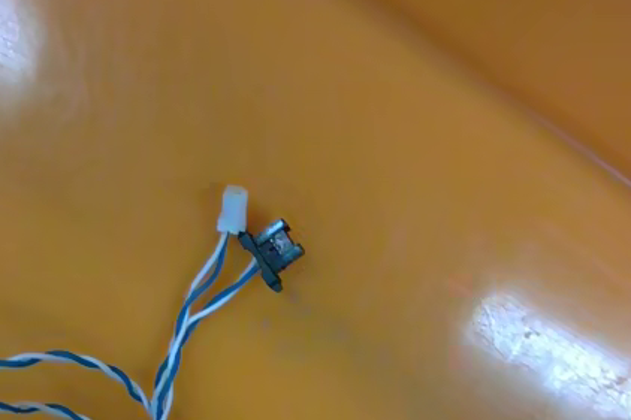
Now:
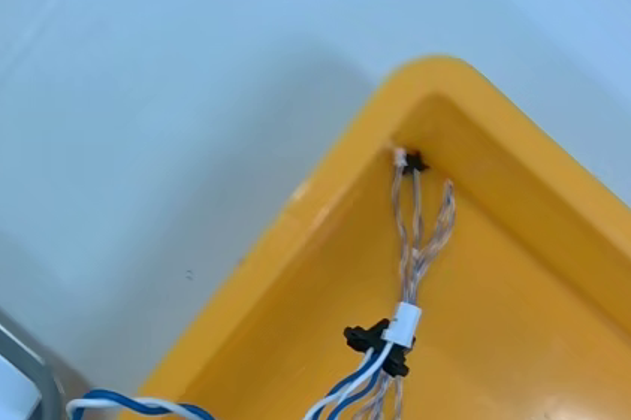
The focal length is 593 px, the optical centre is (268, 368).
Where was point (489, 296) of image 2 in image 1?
[72, 3]
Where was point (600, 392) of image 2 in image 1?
[410, 215]
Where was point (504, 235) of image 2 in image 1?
out of view
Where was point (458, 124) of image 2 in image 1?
out of view
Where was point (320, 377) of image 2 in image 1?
out of view
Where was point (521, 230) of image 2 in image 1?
out of view
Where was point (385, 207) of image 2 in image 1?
out of view
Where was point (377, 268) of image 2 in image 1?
out of view
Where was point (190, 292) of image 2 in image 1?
out of view
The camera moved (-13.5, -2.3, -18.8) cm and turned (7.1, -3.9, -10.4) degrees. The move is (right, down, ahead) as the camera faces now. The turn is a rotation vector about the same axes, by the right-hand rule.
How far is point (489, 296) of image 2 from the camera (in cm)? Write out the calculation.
In image 1: (72, 3)
Lens distortion: small
Without the rotation = (72, 3) rotated by (-7.1, 3.9, 10.4) degrees = (184, 79)
Parallax in x = 184 - 489 = -305 px
Pixels from centre = 184 - 268 = -84 px
Depth = (focal length * move right - pixels from centre * move ahead) / parallax = (593 * (-13.5) - (-84) * (-18.8)) / (-305) = (-8005.5 - 1579.2) / (-305) = -9584.7 / (-305) = 31.4 cm
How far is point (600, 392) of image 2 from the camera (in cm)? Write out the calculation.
In image 1: (410, 215)
Lens distortion: small
Without the rotation = (410, 215) rotated by (-7.1, 3.9, 10.4) degrees = (469, 320)
Parallax in x = 469 - 600 = -131 px
Pixels from centre = 469 - 268 = 201 px
Depth = (focal length * move right - pixels from centre * move ahead) / parallax = (593 * (-13.5) - 201 * (-18.8)) / (-131) = (-8005.5 - (-3778.8)) / (-131) = -4226.7 / (-131) = 32.3 cm
